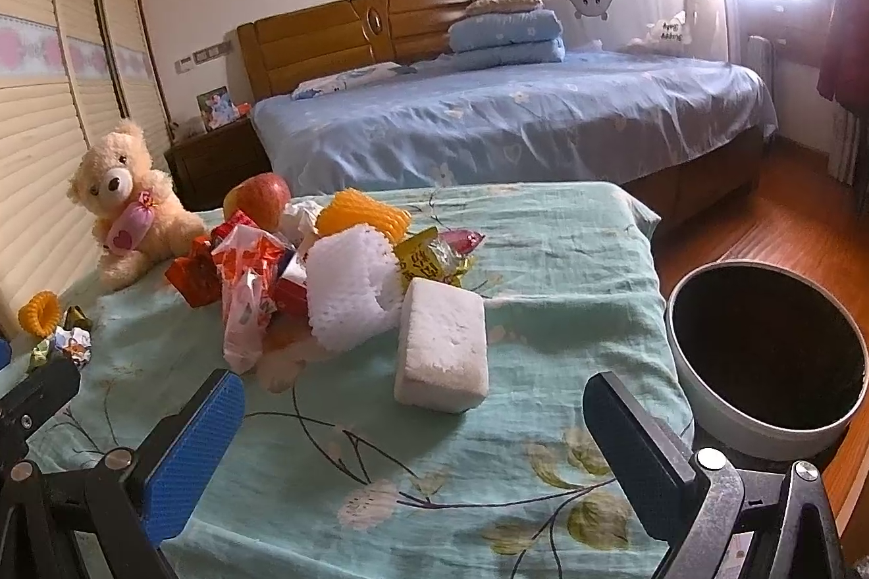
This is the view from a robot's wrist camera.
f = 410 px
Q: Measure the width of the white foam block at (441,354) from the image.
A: approx. 2.0 inches
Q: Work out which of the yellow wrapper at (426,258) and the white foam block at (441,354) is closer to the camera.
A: the white foam block
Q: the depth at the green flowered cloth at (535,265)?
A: approx. 13.1 inches
